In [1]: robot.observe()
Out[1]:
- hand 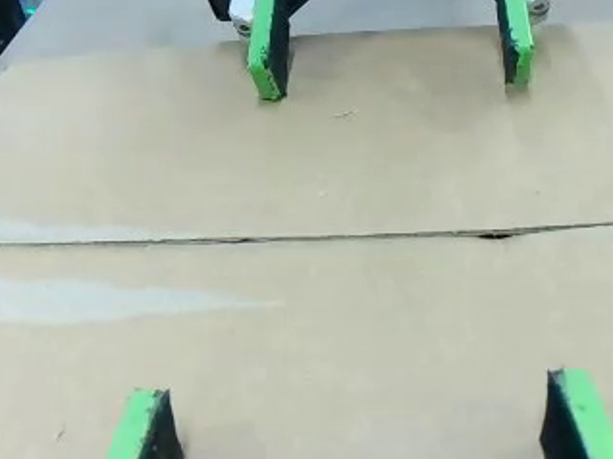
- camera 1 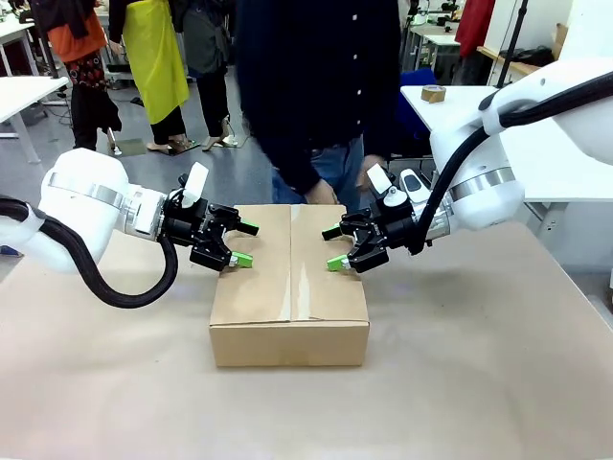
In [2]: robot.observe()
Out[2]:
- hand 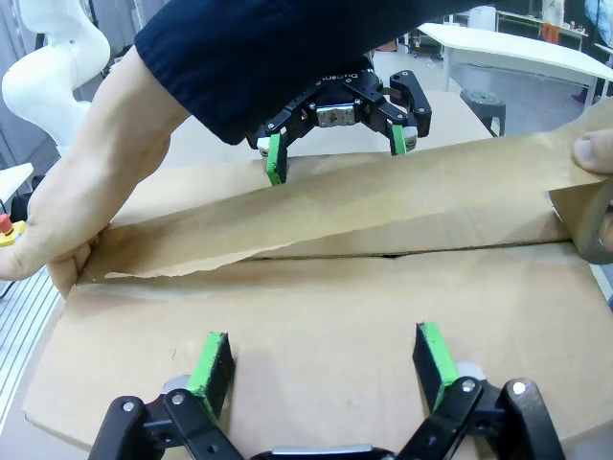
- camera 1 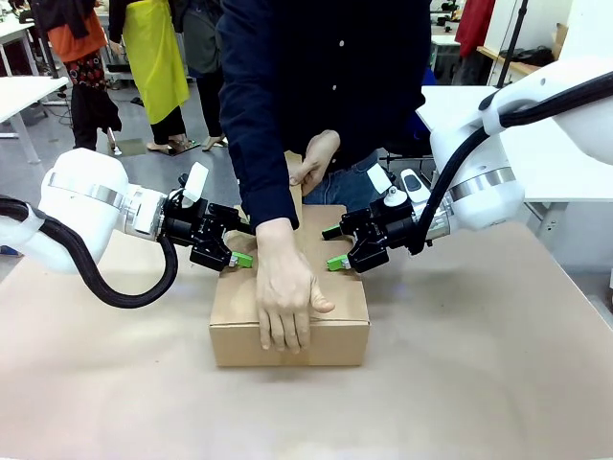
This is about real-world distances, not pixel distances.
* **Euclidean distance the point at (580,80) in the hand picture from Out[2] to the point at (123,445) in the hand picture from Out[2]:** 1635 mm
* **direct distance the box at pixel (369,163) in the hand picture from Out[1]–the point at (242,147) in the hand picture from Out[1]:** 45 mm
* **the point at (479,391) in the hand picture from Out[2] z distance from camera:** 89 mm
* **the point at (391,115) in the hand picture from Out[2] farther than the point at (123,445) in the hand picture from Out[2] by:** 175 mm
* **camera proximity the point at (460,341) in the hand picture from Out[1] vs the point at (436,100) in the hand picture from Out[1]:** the point at (460,341) in the hand picture from Out[1]
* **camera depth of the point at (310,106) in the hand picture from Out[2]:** 274 mm
